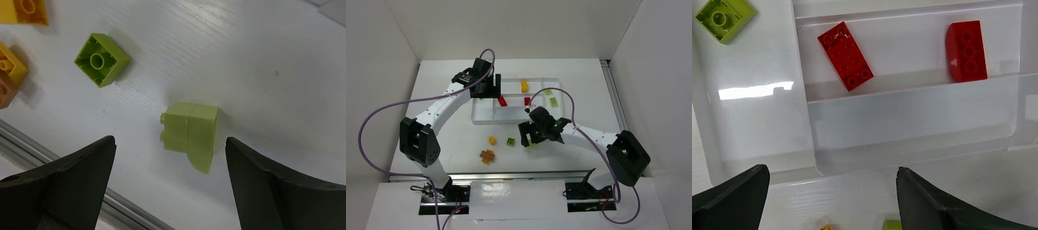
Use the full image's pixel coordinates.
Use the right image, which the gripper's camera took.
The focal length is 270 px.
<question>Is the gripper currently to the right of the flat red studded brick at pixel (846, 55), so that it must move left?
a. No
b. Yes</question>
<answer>a. No</answer>
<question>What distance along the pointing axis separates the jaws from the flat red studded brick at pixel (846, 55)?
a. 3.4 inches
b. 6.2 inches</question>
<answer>b. 6.2 inches</answer>
